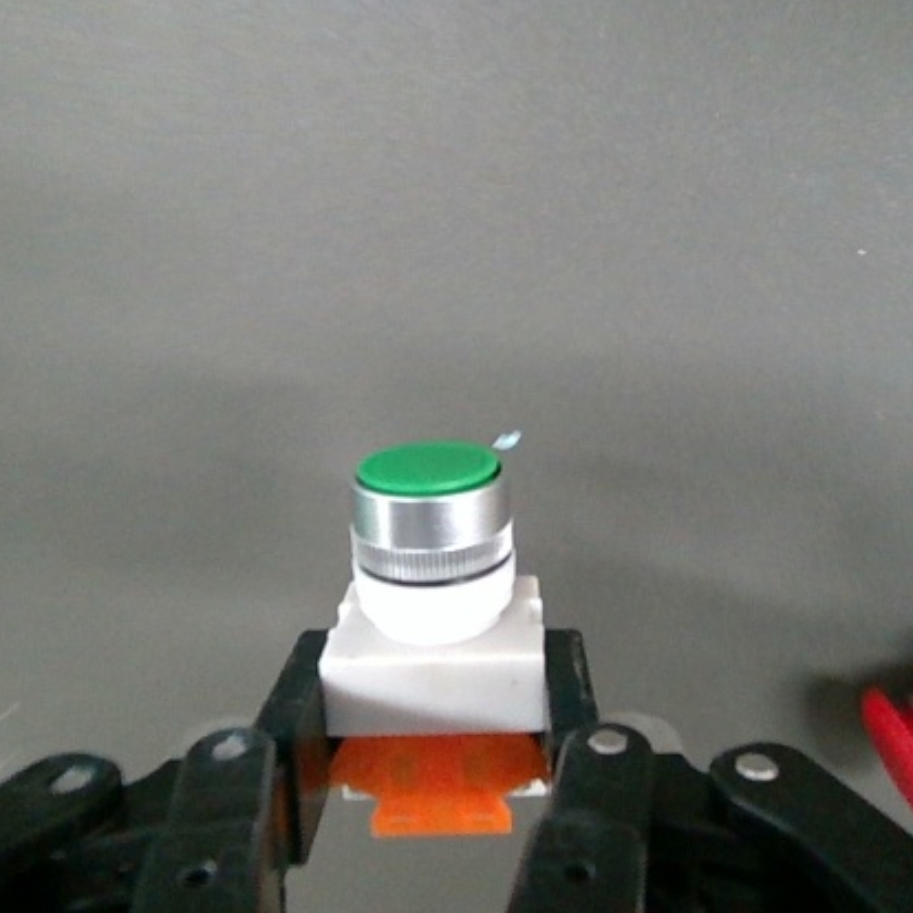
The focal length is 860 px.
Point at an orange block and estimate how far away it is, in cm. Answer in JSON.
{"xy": [437, 786], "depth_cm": 14.5}
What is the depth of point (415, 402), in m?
0.230
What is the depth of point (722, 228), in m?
0.219
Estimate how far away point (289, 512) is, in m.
0.238
